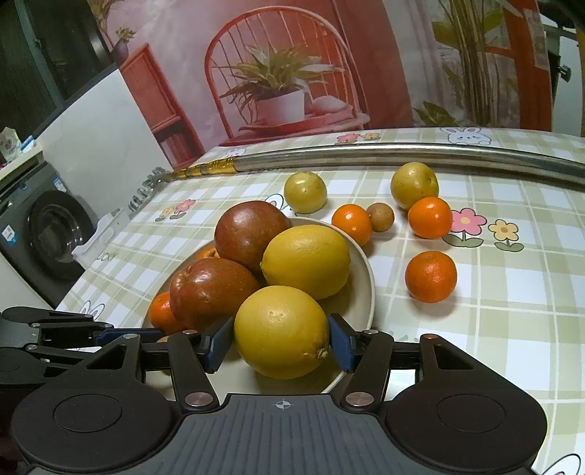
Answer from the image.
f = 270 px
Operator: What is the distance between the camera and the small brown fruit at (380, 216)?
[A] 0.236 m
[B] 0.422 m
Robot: [A] 0.236 m
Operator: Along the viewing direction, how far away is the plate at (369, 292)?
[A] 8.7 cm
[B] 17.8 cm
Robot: [B] 17.8 cm
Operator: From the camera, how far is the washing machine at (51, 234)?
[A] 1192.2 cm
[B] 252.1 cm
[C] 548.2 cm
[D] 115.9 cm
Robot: [D] 115.9 cm
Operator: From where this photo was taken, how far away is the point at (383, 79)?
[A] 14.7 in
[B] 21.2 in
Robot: [B] 21.2 in
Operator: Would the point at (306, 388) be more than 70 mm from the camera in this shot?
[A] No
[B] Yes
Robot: [B] Yes
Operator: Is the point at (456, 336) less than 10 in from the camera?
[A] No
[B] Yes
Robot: [B] Yes
